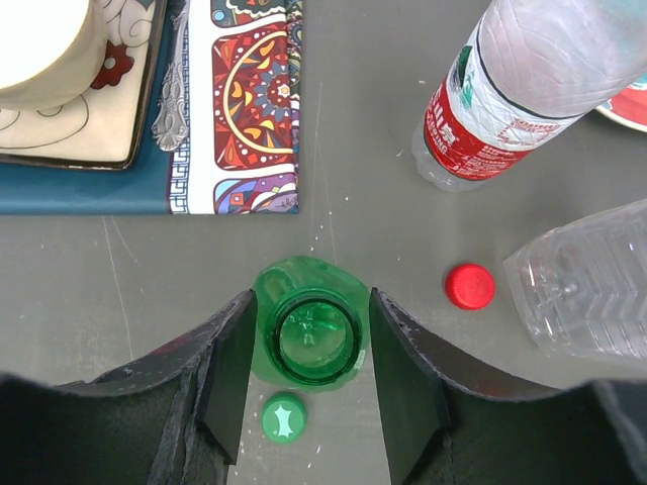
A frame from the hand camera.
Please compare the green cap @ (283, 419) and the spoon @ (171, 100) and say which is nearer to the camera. the green cap
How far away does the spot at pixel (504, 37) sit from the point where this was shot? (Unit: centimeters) 15.1 centimeters
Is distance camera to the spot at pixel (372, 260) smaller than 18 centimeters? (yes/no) no
